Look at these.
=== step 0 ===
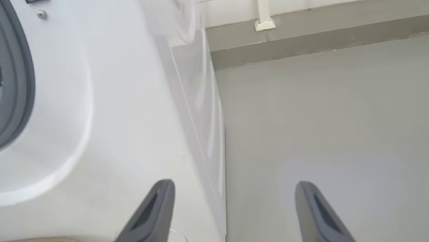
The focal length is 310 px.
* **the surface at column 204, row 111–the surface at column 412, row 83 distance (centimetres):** 63.6
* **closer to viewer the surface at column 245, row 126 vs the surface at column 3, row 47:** surface at column 3, row 47
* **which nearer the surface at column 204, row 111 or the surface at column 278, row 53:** surface at column 204, row 111
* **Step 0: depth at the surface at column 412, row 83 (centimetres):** 79.2
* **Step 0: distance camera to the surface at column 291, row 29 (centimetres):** 106.4
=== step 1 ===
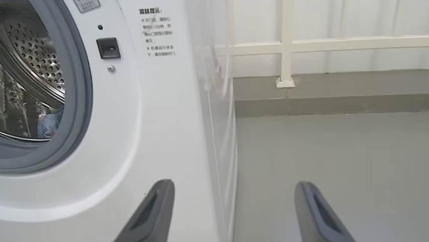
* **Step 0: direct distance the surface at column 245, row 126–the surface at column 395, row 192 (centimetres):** 37.2
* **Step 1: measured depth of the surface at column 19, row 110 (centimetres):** 56.6
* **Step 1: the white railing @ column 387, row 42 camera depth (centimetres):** 102.2
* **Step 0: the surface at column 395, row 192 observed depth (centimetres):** 54.1
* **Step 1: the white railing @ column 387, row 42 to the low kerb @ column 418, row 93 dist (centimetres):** 20.9
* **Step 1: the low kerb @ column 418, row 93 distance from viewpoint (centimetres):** 103.5
